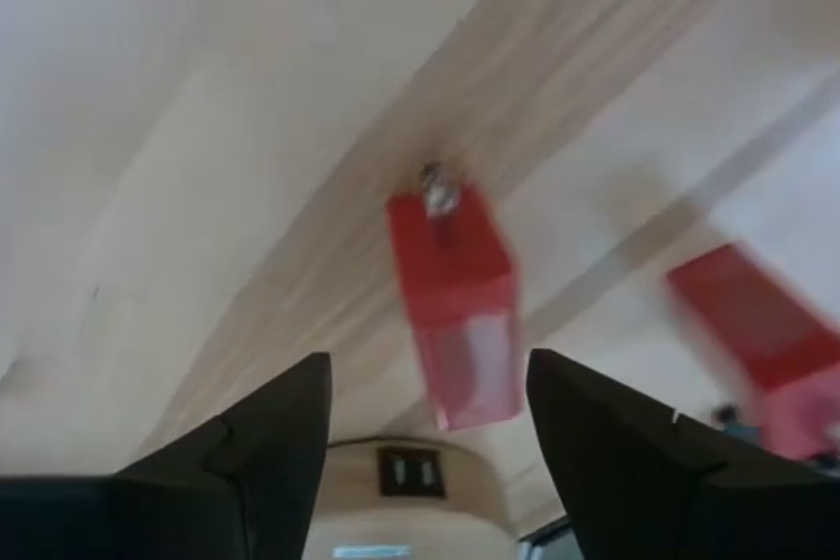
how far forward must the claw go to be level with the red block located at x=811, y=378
The approach depth from the fingertips to the red block located at x=811, y=378 is about 2.3 centimetres.
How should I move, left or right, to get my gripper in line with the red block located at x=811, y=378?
The lateral correction needed for the red block located at x=811, y=378 is to the right.
